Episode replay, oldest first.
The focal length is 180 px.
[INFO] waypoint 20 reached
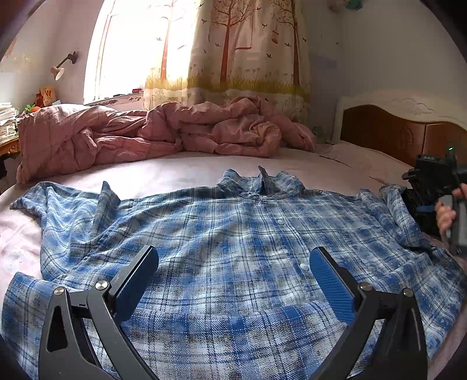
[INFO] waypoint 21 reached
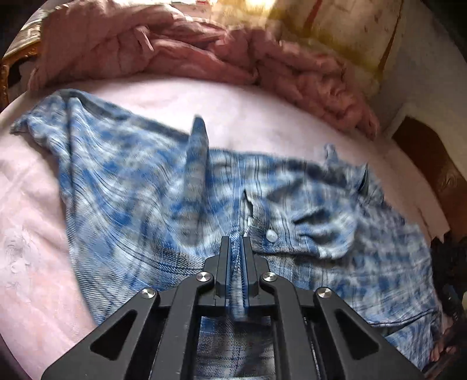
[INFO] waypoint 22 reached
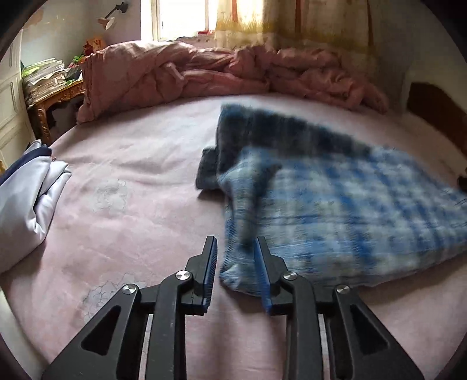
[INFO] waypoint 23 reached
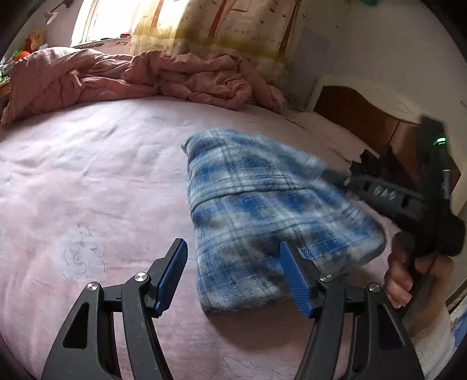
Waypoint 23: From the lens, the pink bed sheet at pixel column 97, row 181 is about 19.3 centimeters away.
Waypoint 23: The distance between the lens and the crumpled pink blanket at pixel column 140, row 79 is 57.4 centimeters.
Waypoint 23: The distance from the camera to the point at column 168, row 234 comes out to 17.3 centimeters.
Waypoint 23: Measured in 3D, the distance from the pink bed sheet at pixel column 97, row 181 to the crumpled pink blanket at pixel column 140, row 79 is 64.6 centimeters.
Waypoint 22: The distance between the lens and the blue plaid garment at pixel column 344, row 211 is 14.1 centimeters.
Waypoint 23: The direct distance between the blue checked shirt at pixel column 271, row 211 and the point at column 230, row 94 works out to 72.8 centimeters.
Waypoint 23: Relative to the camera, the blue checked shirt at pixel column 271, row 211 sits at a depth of 14.2 centimeters.
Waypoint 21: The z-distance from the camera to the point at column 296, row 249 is 14.2 centimeters.
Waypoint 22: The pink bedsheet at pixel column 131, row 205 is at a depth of 18.7 centimeters.
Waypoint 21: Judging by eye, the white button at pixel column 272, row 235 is 14.5 centimeters from the camera.
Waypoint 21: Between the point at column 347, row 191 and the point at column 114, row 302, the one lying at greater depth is the point at column 347, row 191.
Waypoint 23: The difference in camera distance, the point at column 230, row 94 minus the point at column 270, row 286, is 59.5 centimeters.
